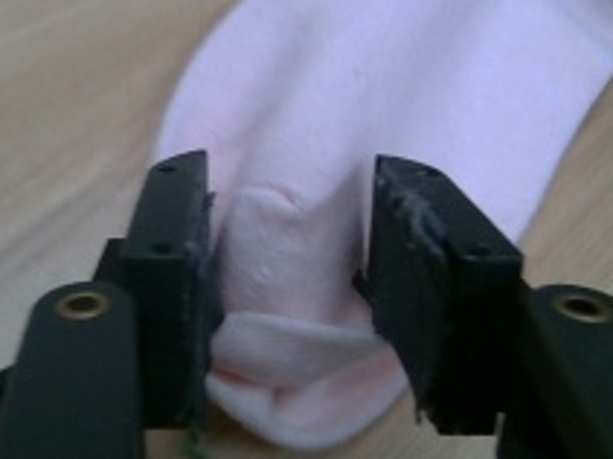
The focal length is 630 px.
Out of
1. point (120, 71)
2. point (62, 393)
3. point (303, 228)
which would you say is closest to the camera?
point (62, 393)

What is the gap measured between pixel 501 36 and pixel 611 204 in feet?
0.15

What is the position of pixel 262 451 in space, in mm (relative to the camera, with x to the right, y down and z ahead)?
(-7, 33, 96)

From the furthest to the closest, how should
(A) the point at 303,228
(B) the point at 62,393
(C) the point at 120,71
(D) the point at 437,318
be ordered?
1. (C) the point at 120,71
2. (A) the point at 303,228
3. (D) the point at 437,318
4. (B) the point at 62,393

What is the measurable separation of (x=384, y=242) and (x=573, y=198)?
7.1 centimetres

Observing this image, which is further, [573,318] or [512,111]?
[512,111]

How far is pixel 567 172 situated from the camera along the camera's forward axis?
5.80 inches

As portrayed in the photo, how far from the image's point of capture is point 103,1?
0.436 feet

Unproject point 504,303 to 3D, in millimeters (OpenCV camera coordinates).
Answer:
(22, 8, 76)

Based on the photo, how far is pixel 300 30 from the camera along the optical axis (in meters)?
0.12

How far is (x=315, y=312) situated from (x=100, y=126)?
57 millimetres

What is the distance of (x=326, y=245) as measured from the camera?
9.9cm

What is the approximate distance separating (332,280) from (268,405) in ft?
0.07

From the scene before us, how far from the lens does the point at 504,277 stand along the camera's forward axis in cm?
7.5

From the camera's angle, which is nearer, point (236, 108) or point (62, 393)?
point (62, 393)

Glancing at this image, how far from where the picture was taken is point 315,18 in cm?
12.3

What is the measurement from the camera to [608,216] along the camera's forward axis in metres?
0.15

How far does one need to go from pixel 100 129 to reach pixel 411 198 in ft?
0.21

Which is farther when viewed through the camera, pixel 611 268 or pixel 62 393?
pixel 611 268

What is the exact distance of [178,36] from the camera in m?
0.14

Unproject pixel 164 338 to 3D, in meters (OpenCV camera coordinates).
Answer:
(-0.017, 0.013, 0.072)

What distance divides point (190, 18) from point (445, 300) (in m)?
0.09

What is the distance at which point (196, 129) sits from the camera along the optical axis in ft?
0.35
